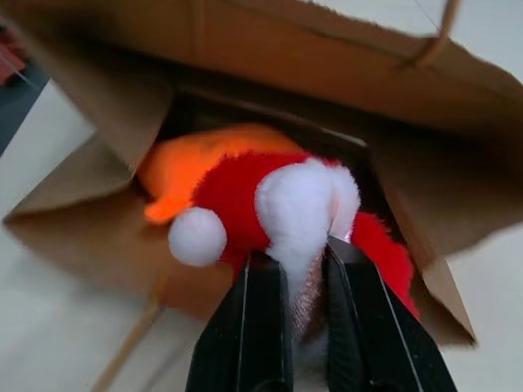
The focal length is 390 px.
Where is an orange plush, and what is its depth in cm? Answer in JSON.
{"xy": [176, 163], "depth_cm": 19.2}
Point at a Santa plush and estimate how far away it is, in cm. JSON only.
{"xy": [277, 204], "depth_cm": 9.1}
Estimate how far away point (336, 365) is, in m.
0.072
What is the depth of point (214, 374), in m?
0.060
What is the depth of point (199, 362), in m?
0.063
